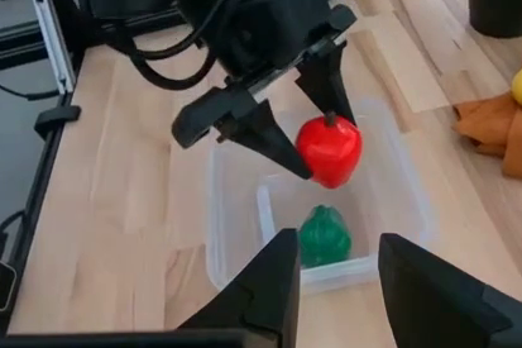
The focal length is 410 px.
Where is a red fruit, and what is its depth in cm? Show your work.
Pixel: (330, 139)
Opposite edges: (316, 118), (348, 178)
Span in the image = sqrt((348 - 316)**2 + (178 - 118)**2) = 68 px
Real span ~ 5.6 cm
Distance from the camera = focal length * real span / span in the image = 410 * 5.6 / 68 = 33.8 cm
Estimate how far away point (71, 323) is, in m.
0.362
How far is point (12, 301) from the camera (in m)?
0.378
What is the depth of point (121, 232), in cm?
41.6
